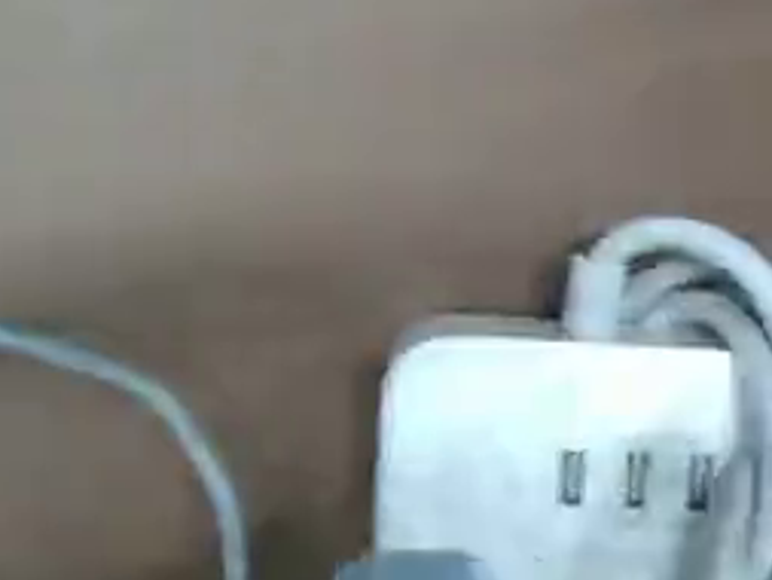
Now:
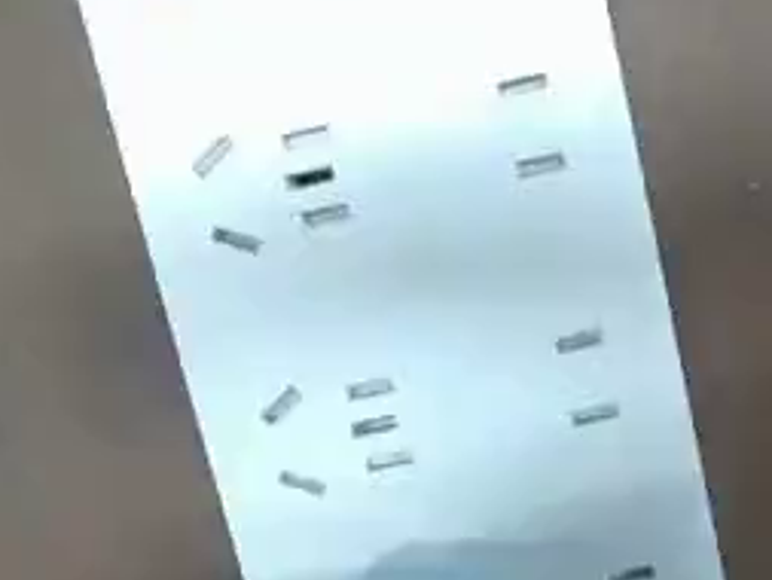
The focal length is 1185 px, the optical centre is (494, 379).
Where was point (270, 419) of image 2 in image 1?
out of view
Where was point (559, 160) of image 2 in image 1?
out of view
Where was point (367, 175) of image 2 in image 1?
out of view
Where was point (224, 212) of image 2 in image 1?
out of view
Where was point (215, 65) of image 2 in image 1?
out of view
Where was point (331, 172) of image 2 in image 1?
out of view
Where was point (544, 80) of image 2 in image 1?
out of view
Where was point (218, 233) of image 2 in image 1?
out of view
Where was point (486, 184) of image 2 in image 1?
out of view
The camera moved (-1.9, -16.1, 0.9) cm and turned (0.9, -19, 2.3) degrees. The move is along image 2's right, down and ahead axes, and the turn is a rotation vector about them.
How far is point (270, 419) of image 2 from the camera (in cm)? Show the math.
Match in image 1: out of view, so can't triangulate
Depth ≈ 19.6 cm
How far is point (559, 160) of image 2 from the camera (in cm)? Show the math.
Match in image 1: out of view, so can't triangulate
Depth ≈ 18.8 cm
